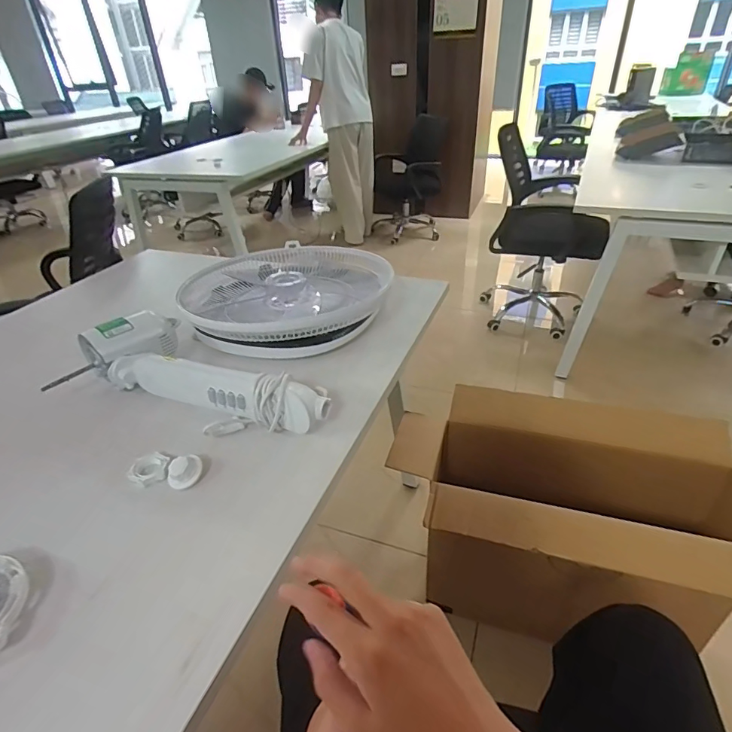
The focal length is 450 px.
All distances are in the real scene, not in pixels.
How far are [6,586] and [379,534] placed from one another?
1.07 m

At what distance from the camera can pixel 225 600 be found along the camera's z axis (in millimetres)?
495

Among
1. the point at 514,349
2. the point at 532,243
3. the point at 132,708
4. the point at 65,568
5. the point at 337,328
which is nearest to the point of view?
the point at 132,708

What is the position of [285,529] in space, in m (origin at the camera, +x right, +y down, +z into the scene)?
(-0.102, 0.206, 0.562)

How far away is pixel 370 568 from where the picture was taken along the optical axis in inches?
54.40

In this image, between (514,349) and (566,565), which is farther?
(514,349)

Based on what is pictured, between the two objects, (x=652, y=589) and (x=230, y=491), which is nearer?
(x=230, y=491)

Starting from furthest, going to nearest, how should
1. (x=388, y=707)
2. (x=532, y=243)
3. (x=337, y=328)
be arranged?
(x=532, y=243) → (x=337, y=328) → (x=388, y=707)

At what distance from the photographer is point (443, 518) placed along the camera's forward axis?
888mm

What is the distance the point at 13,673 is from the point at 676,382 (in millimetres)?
2581

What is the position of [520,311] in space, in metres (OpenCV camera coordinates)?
(0.958, -0.338, 2.789)

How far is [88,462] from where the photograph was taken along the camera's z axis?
817 mm

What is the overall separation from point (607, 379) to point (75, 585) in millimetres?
2356

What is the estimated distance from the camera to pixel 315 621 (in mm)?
298

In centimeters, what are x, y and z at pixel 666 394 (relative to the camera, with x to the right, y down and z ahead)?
(143.7, 13.9, 215.5)

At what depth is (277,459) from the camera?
642 mm

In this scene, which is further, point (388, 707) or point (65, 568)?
point (65, 568)

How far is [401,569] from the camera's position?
54.27 inches

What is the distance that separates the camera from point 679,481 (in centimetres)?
102.4

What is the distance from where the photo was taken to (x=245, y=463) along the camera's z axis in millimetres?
647

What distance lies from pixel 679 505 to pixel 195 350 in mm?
1133

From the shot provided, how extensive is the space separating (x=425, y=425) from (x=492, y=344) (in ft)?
5.56

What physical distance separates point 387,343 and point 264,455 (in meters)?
0.37
